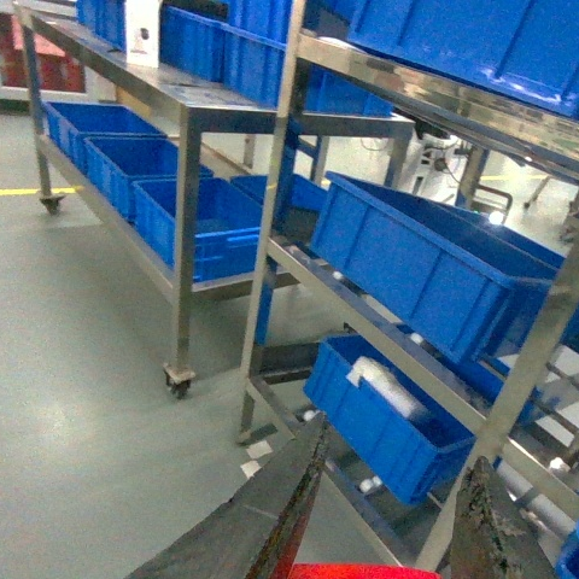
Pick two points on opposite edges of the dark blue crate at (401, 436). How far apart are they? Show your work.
True span ≈ 41.6 cm
Endpoints: (317, 361), (448, 478)
Span in pixels = √((448 − 317)² + (478 − 361)²) = 176 px
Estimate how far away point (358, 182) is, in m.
1.06
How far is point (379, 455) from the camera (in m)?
1.09
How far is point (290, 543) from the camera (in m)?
0.08
